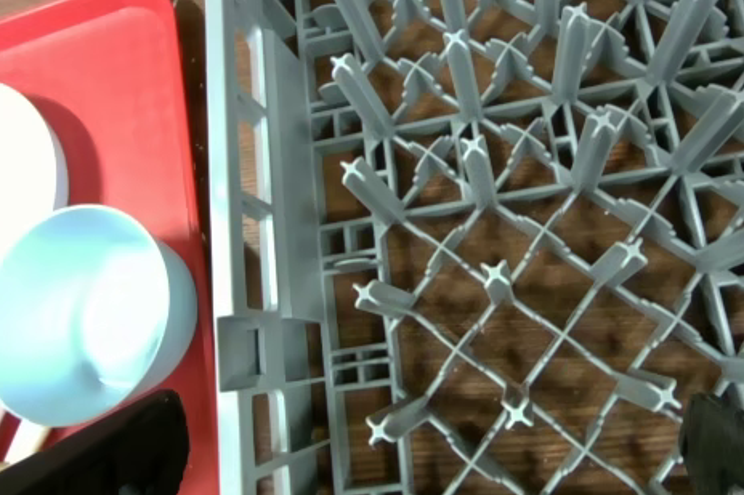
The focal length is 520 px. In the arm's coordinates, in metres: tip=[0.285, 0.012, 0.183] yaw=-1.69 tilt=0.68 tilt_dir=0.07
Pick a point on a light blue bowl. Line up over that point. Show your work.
Light blue bowl: at (84, 332)
Going straight down, the gripper lands at: (487, 373)
Gap right in the picture ≈ -0.248 m
Gap up in the picture ≈ 0.019 m
Picture right, in the arm's axes = (cos(yaw), sin(yaw)) = (cos(-1.69), sin(-1.69)) = (-0.119, -0.993)
Picture up, in the arm's axes = (-sin(yaw), cos(yaw)) = (0.993, -0.119)
Move = gap right × picture right + gap up × picture up = -0.248 × (-0.119, -0.993) + 0.019 × (0.993, -0.119) = (0.048, 0.244) m
New position = tip + move = (0.285, 0.012) + (0.048, 0.244) = (0.333, 0.256) m
Distance to move = √(0.048² + 0.244²) = 0.249 m
Lined up before the move (within 0.02 m)? 0.249 ≥ 0.02, so no
